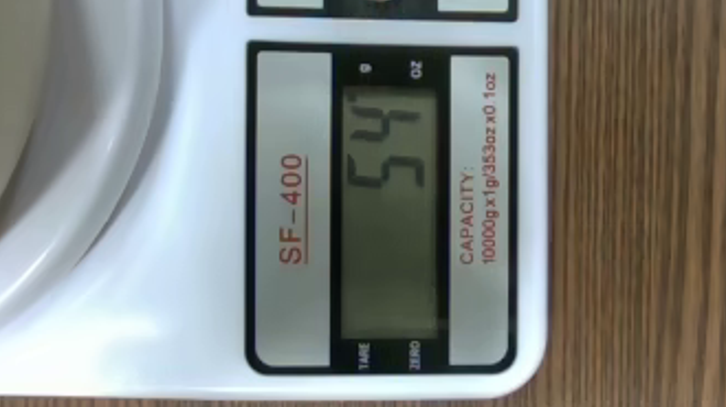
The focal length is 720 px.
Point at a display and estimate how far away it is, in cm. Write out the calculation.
Pixel: (386, 113)
Endpoints: (389, 89), (389, 337)
Span in pixels = 337 - 89 = 248 px
Physical span ≈ 5.1 cm
Distance = focal length · physical span / span in pixels = 720 · 5.1 / 248 = 14.8 cm
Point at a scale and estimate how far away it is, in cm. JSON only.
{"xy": [265, 236], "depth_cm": 14.6}
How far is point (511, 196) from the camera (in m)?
0.149
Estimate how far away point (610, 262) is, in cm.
16.4
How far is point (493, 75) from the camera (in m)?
0.149
